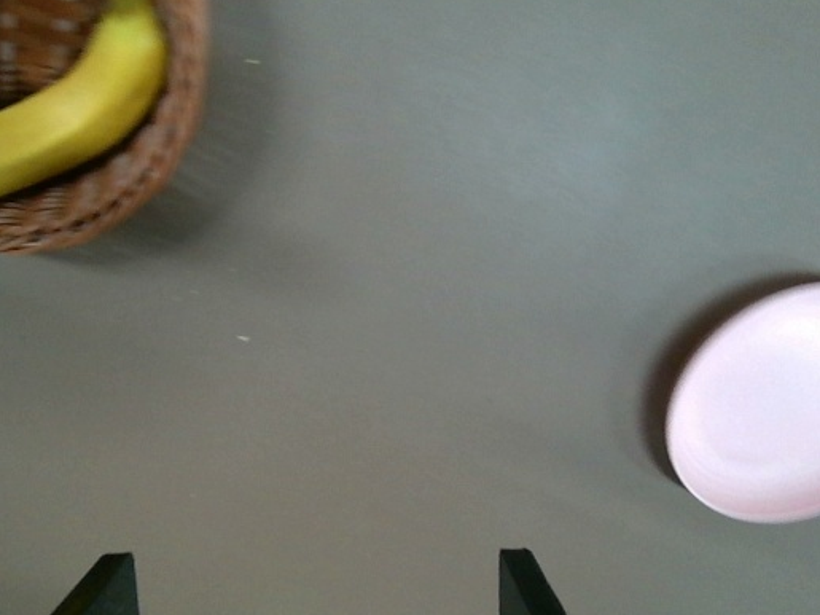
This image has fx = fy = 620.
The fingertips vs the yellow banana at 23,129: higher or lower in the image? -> lower
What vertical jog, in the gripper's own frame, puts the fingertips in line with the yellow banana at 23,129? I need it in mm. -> up by 152mm
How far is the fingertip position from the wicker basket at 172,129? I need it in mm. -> 251mm
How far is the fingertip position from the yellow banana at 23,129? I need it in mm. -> 299mm
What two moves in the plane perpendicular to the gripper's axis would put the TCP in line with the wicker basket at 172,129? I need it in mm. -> left by 87mm, up by 150mm
